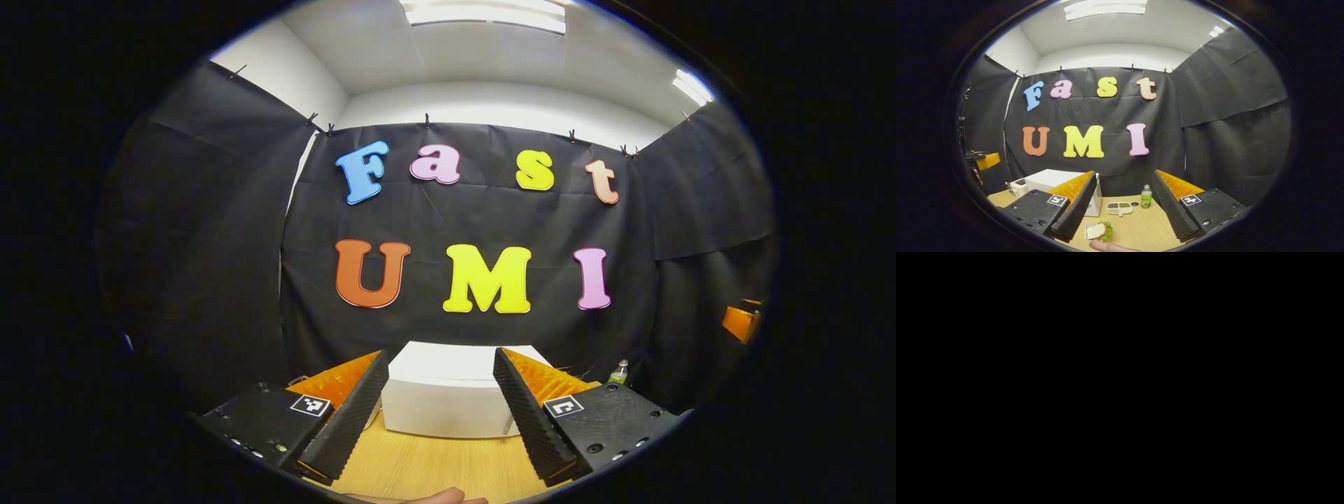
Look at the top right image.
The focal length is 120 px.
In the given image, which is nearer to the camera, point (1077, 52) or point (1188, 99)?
point (1188, 99)

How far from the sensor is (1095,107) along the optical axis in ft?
3.120

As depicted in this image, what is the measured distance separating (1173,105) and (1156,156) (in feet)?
1.890

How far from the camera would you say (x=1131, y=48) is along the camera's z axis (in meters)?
1.331

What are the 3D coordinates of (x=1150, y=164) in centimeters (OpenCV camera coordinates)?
(24.8, 35.9, 92.3)

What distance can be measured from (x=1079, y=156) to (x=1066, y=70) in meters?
1.000

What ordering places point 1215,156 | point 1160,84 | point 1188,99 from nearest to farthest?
point 1215,156 → point 1188,99 → point 1160,84

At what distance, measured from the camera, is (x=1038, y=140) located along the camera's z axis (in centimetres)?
81.6

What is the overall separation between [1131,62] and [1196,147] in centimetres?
135.0

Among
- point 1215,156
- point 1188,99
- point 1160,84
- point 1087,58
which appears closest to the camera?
point 1215,156

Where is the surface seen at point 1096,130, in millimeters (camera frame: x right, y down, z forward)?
(-210, 25, 915)

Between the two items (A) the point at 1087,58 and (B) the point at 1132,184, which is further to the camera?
(A) the point at 1087,58

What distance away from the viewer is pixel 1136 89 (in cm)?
101.6

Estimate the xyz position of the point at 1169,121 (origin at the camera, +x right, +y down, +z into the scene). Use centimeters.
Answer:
(44.2, -6.4, 97.2)

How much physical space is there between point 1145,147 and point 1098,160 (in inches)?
16.14

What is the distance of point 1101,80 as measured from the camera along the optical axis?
100.1 cm

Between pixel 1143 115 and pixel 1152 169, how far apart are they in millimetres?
555

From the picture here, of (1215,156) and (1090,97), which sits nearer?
(1215,156)

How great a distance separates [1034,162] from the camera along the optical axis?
2.515 ft

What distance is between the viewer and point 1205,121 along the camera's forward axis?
0.674 meters

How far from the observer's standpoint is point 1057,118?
0.888 meters

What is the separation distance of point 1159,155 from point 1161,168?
0.469ft

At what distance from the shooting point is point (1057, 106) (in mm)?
902
